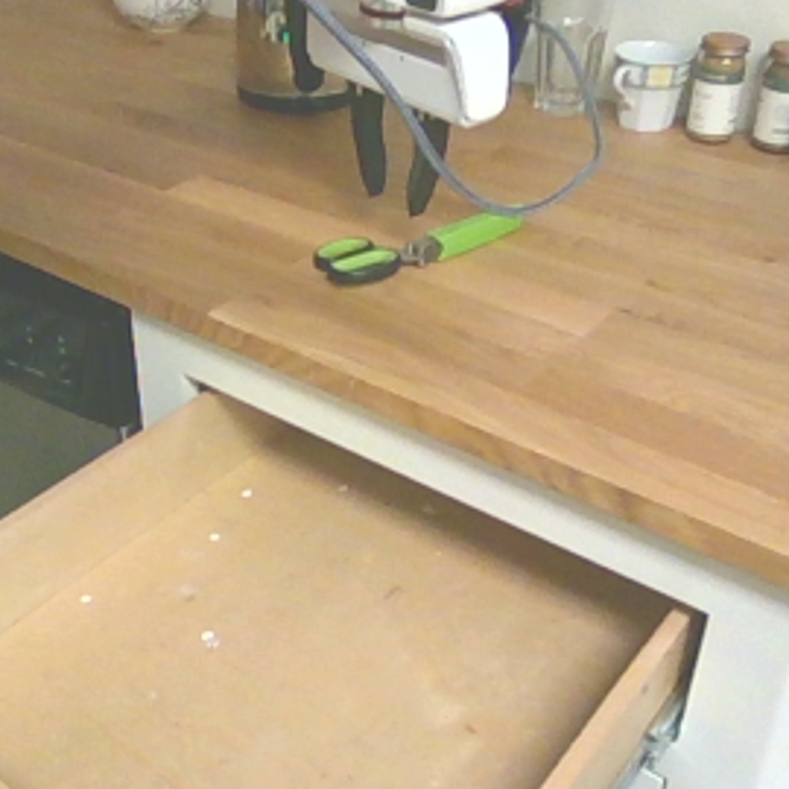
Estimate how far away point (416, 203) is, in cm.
91.4
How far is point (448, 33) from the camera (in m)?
0.789
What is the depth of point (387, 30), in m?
0.857
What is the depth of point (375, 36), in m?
0.870
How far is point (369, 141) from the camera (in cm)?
93.1
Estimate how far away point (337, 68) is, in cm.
92.0
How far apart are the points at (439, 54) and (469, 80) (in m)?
0.037
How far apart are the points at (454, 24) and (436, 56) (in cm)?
3.9
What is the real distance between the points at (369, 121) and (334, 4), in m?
0.094
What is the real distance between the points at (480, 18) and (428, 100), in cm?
7.3
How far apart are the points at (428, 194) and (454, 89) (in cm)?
11.8
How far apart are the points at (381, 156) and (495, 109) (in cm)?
14.1
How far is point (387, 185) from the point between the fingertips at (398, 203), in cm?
2.3
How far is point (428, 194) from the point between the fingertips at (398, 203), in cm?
3.6
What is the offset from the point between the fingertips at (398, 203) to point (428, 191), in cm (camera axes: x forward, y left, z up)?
-3.1, -2.0, 0.5
